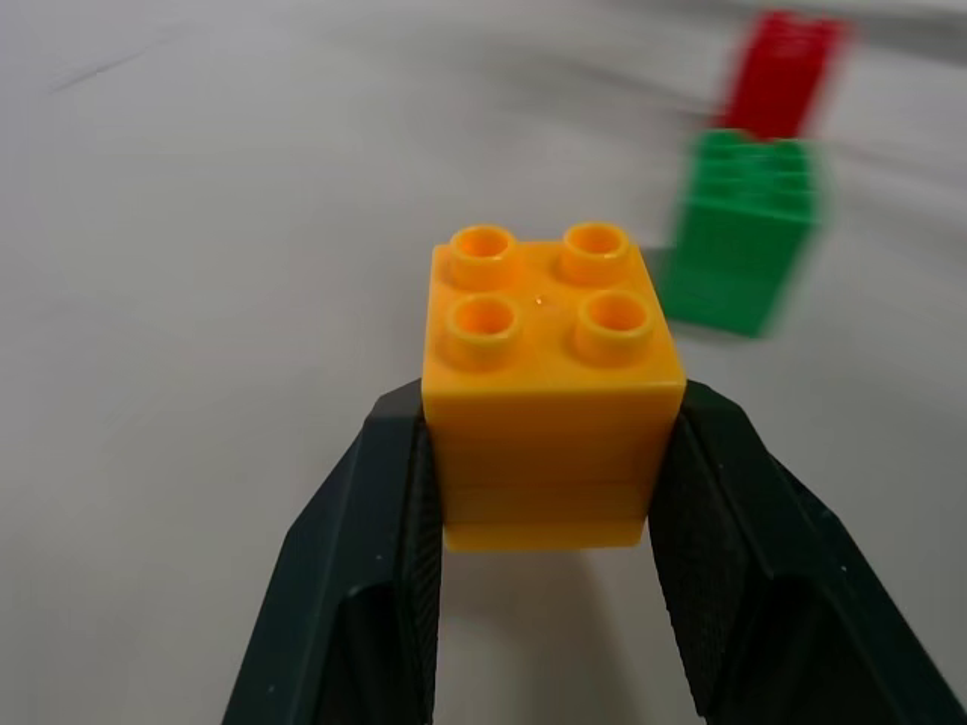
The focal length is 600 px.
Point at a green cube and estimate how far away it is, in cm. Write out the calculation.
Location: (747, 218)
Opposite edges: (715, 327), (768, 144)
Size in pixels = √((768 − 715)² + (327 − 144)²) = 191 px
Real size ≈ 4.7 cm
Depth = focal length × real size ÷ size in pixels = 600 × 4.7 ÷ 191 = 14.8 cm
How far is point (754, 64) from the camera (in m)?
0.19
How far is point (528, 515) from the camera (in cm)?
8.8
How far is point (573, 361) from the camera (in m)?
0.07
